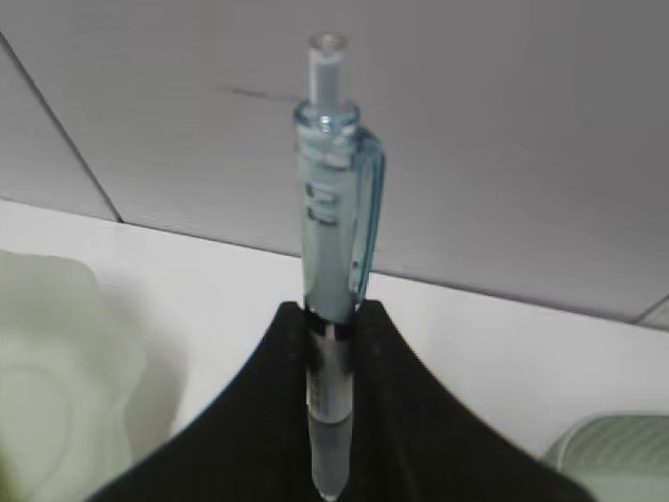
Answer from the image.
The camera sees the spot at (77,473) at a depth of 12.9 in.
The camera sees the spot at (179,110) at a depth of 11.4 in.
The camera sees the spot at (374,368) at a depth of 3.5 in.
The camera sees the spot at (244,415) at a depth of 3.0 in.
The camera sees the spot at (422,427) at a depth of 2.9 in.
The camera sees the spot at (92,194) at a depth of 15.7 in.
